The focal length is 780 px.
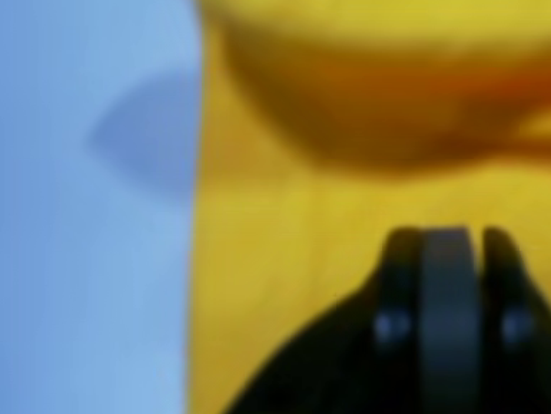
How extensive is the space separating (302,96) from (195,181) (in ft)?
0.088

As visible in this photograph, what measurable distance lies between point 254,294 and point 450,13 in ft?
0.247

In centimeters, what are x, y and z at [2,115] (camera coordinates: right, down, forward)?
(-5.5, -1.8, 18.4)

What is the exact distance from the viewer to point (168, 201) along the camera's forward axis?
15.8 centimetres

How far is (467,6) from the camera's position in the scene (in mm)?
169

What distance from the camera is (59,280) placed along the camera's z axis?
0.511ft

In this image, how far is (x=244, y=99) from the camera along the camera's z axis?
0.545 ft

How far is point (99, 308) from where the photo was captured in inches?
5.90

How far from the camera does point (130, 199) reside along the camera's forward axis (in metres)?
0.161

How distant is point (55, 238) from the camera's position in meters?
0.162

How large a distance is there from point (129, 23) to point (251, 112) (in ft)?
0.134

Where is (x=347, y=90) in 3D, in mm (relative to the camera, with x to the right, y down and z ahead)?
(15, -22, 154)

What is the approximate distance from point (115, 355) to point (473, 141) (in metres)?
0.077

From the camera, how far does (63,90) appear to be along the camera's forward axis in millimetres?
182

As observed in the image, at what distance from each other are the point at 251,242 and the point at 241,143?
0.073 ft

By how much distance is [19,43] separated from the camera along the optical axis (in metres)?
0.194

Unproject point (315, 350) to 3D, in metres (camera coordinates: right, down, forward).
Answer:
(0.005, 0.017, 0.093)

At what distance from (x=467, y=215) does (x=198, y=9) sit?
7.8 cm
